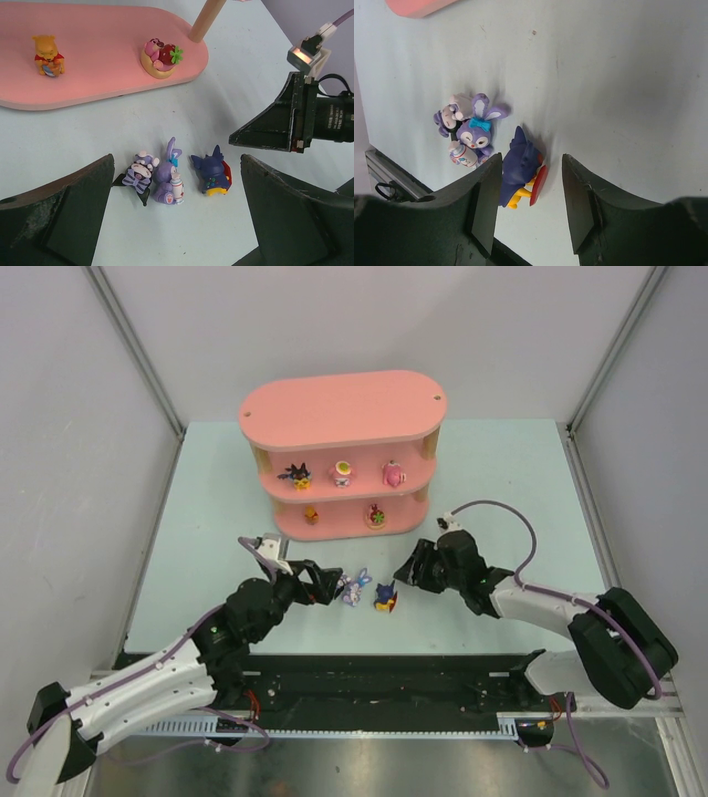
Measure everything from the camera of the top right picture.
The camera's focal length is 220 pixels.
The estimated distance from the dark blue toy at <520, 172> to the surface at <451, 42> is 19.1 cm.
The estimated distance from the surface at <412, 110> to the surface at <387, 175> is 27.0 cm.
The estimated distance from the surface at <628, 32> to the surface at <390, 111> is 47.6 cm.
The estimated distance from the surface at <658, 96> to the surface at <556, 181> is 11.1 cm.
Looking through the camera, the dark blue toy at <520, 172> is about 18.1 cm away.
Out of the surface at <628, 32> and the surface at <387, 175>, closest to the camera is the surface at <628, 32>.
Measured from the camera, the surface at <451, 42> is 26.5 cm away.
